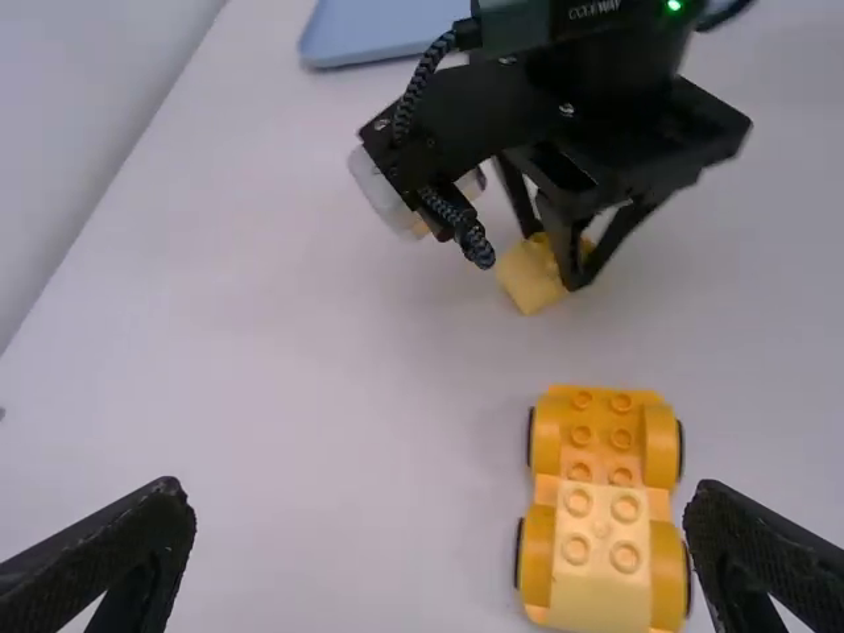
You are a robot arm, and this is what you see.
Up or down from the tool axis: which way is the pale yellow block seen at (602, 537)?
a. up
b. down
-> b
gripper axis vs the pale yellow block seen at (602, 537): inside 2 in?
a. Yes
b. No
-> b
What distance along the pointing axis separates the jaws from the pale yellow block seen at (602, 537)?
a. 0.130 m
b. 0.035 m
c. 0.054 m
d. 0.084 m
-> c
